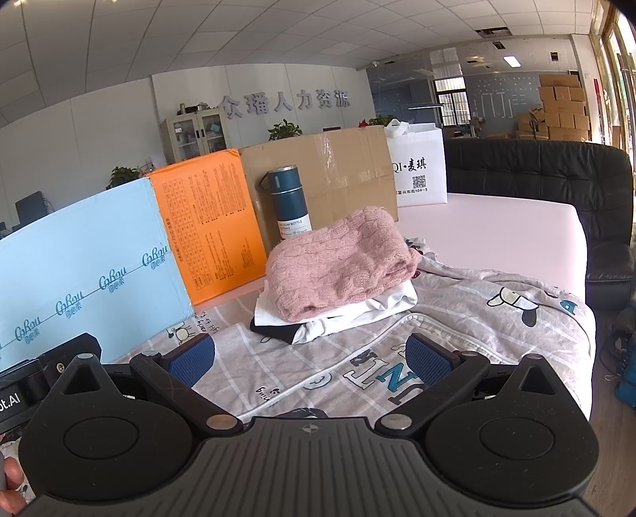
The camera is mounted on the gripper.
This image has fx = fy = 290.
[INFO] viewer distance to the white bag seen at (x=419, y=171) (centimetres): 86
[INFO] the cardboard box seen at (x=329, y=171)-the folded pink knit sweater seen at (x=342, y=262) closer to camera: folded pink knit sweater
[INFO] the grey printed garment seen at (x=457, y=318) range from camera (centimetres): 33
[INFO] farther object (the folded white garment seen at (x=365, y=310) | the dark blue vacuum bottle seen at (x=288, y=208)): dark blue vacuum bottle
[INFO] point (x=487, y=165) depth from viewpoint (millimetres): 1532
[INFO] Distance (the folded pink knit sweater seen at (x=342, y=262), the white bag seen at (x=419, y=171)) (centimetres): 61
